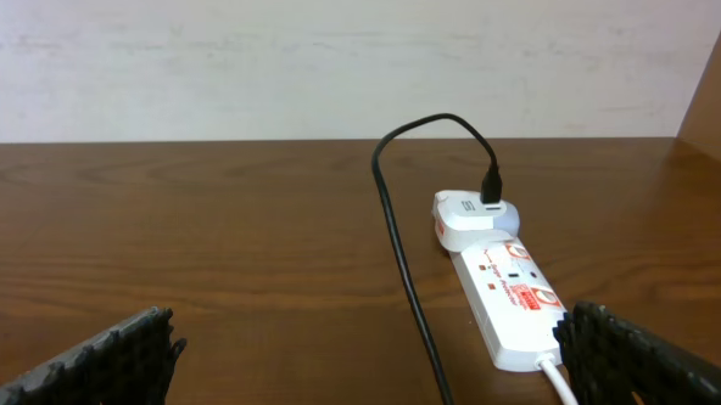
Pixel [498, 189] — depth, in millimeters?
345 millimeters

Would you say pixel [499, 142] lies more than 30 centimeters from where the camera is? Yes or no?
yes

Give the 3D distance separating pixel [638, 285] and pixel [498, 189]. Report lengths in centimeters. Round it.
15 centimeters

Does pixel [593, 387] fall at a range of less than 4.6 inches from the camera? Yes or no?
yes

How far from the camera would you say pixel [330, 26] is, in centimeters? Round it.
53 centimeters

